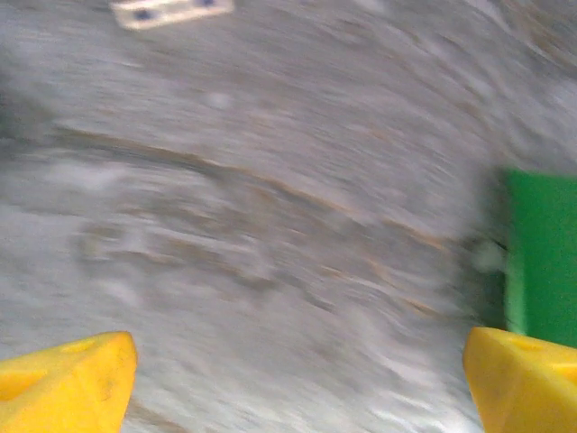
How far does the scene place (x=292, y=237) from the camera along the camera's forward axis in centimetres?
19.1

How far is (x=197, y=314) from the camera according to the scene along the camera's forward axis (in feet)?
0.589

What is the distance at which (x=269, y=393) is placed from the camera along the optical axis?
0.176 metres

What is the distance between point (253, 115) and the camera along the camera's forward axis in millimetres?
202

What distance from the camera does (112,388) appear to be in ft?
0.272

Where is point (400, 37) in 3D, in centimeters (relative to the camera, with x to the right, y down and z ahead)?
(6.8, -11.3, 22.0)

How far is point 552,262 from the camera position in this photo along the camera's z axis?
0.183 meters

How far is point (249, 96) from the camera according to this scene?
0.668 ft

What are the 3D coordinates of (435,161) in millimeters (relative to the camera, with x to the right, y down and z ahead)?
(83, -33, 207)

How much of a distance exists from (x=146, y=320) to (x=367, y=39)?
0.675 feet

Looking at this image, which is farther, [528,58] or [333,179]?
[528,58]

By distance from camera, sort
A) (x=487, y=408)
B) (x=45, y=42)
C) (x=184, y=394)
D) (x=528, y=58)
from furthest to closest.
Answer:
(x=528, y=58), (x=45, y=42), (x=184, y=394), (x=487, y=408)

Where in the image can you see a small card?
(171,9)

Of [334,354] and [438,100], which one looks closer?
[334,354]

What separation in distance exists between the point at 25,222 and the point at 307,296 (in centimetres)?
15.1

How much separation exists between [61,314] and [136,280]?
0.039 metres

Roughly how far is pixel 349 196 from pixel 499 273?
0.096m

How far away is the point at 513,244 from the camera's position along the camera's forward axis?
7.78 inches
